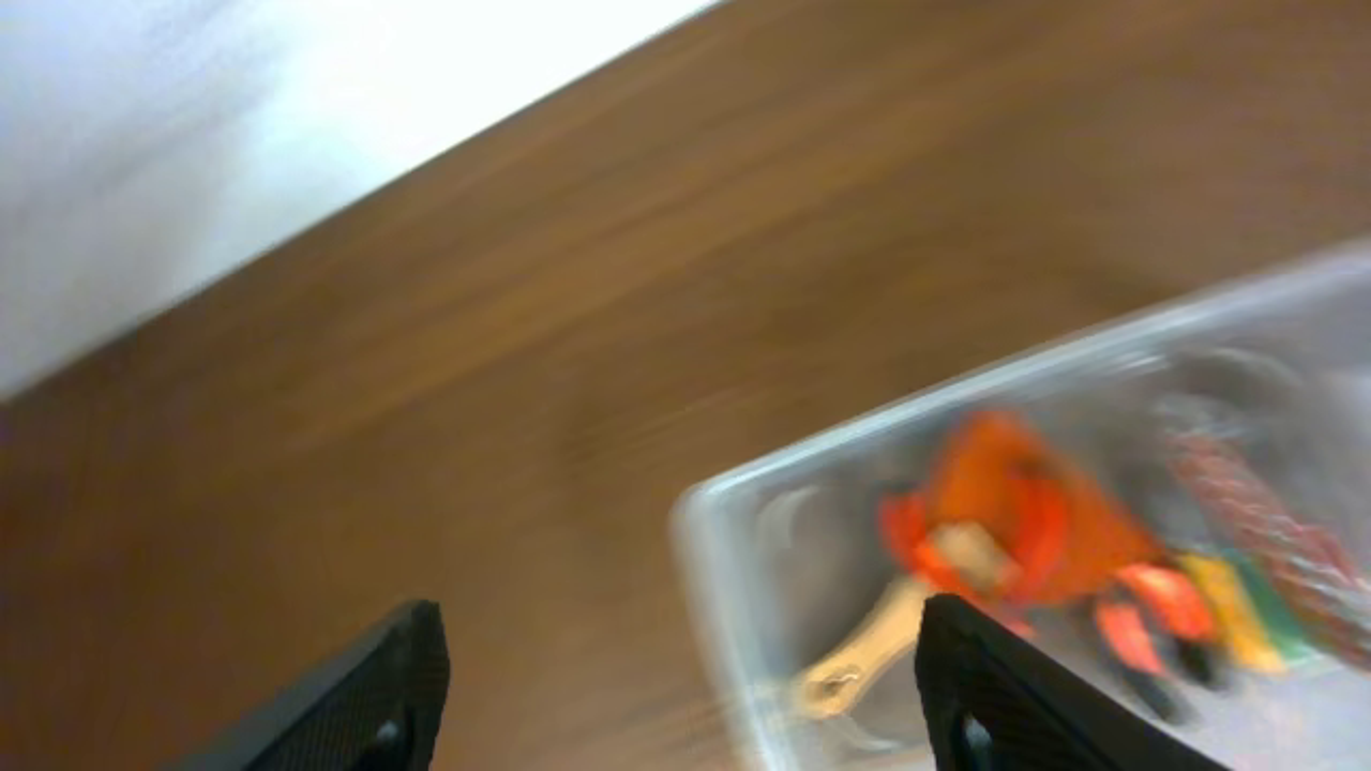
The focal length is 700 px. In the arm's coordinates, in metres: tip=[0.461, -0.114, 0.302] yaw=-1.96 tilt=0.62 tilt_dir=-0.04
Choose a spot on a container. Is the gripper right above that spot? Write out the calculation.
Container: pixel (1258, 345)
Going straight down, the gripper lands at: (814, 515)
Offset right in the picture ≈ 0.224 m
Offset up in the picture ≈ 0.089 m
Picture right, in the arm's axes = (cos(yaw), sin(yaw)) = (cos(-1.96), sin(-1.96)) = (-0.379, -0.925)
Picture up, in the arm's axes = (-sin(yaw), cos(yaw)) = (0.925, -0.379)
Move = offset right × picture right + offset up × picture up = 0.224 × (-0.379, -0.925) + 0.089 × (0.925, -0.379) = (-0.003, -0.241) m
New position = tip + move = (0.461, -0.114) + (-0.003, -0.241) = (0.458, -0.355) m
Distance to move = √((-0.003)² + (-0.241)²) = 0.241 m
Lined up (within 0.02 m)? 0.241 ≥ 0.02, so no
